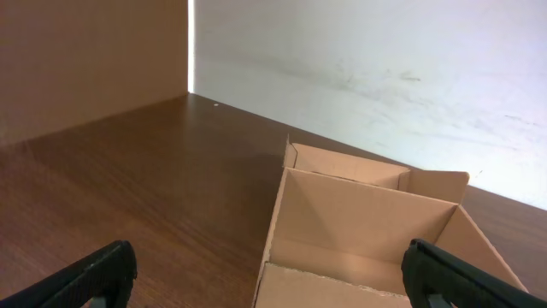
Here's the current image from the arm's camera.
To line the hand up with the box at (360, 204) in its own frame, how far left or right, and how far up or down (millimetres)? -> Right 94mm, down 110mm
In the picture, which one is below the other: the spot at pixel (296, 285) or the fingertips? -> The spot at pixel (296, 285)
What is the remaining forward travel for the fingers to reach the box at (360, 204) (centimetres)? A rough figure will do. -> 18cm
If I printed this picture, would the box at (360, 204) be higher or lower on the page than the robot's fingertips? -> Higher
